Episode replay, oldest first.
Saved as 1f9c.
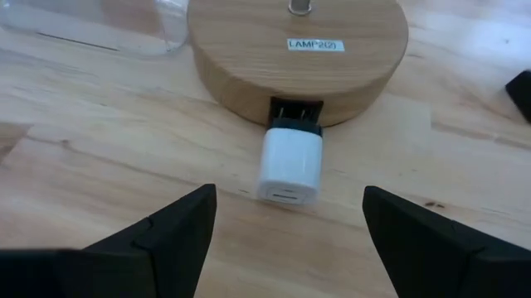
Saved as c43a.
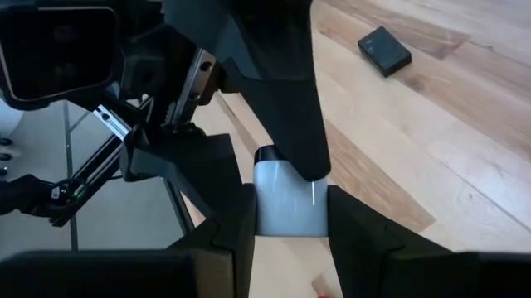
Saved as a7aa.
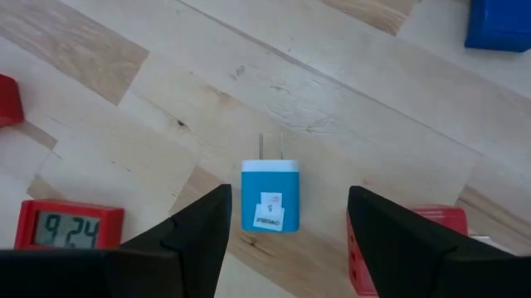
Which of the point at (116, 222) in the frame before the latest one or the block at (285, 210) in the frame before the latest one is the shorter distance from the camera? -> The block at (285, 210) in the frame before the latest one
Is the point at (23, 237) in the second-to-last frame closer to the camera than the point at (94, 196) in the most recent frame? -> No
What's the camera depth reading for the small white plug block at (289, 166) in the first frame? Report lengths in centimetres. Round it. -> Around 13 cm
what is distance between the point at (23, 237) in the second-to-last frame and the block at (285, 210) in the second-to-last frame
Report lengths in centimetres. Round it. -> Around 317 cm
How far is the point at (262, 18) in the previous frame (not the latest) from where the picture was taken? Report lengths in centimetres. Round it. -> Around 10 cm
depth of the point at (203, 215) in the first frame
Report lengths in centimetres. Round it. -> Around 9 cm
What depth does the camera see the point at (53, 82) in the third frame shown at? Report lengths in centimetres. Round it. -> Around 20 cm
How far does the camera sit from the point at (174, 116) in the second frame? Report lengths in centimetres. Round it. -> Around 16 cm
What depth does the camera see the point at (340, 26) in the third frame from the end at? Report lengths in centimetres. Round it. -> Around 17 cm
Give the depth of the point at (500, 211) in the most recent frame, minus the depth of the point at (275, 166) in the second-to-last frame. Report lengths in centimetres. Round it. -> 6 cm
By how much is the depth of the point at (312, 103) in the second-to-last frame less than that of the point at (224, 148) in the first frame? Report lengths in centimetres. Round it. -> 6 cm
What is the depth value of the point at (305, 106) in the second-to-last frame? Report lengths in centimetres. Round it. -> Around 10 cm
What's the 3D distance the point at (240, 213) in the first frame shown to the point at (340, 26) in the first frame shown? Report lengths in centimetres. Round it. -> Around 13 cm
